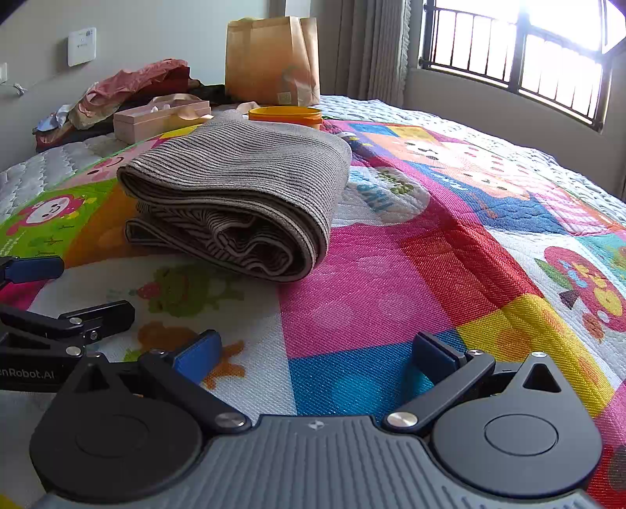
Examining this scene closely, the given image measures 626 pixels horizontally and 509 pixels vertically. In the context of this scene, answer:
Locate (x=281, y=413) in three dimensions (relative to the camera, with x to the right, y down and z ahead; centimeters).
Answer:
(-1.5, 6.6, 11.8)

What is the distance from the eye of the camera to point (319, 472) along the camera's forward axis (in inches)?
1.58

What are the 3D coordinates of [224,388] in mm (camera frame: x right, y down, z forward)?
(-43, 58, 126)

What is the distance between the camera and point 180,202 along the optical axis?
0.546ft

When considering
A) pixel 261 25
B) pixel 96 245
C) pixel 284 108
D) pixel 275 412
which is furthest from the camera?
pixel 261 25

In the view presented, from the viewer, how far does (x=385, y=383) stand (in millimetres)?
132

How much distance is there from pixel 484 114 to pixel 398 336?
2.014 m

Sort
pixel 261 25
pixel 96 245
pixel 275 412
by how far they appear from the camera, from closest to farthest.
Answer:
pixel 275 412
pixel 96 245
pixel 261 25

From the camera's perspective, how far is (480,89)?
56.66 inches

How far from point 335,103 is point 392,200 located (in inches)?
35.39

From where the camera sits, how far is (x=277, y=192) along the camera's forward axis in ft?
0.535

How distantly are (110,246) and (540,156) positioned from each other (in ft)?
3.849

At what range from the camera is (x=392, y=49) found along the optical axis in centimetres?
156.9

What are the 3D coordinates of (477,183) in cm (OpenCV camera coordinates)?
(22.7, -11.4, 35.1)

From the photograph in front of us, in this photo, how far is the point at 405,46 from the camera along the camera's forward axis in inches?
61.15

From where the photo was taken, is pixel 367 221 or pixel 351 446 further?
pixel 367 221

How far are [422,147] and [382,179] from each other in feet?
0.940

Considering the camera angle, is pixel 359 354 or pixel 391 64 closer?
pixel 359 354

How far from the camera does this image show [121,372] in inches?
2.70

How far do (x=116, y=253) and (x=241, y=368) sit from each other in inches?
6.01

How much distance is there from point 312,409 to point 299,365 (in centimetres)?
2.5

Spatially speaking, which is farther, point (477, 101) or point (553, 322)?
point (477, 101)

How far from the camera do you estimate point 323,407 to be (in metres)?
0.121
